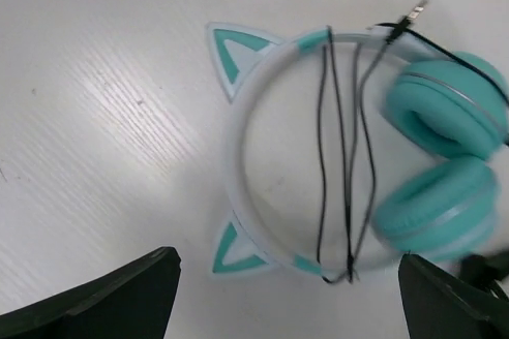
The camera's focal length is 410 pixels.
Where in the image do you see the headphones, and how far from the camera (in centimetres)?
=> [239, 159], 29.6 centimeters
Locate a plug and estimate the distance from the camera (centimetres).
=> [417, 10], 30.4 centimeters
